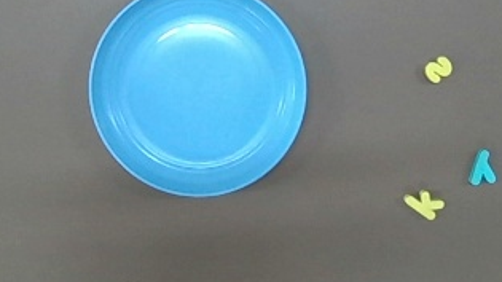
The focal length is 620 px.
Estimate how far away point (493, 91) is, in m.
0.583
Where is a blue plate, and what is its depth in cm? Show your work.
Location: (198, 77)
Opposite edges: (90, 89), (305, 89)
Size in the image = 305 - 90 = 215 px
Real size ≈ 19.6 cm
Distance = focal length · real size / size in the image = 620 · 19.6 / 215 = 56.5 cm
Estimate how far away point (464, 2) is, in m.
0.577
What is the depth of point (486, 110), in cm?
58.4
